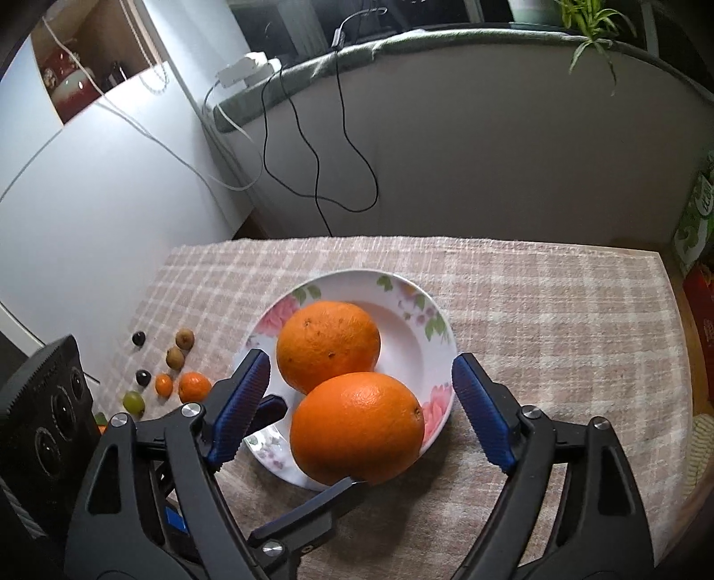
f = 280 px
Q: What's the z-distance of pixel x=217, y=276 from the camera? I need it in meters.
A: 0.370 meters.
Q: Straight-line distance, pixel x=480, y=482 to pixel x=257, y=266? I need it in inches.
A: 13.5 inches.
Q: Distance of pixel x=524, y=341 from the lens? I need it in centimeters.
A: 18.5 centimeters.
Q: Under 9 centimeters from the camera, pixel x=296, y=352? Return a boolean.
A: False
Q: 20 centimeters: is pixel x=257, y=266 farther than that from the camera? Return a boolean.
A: True
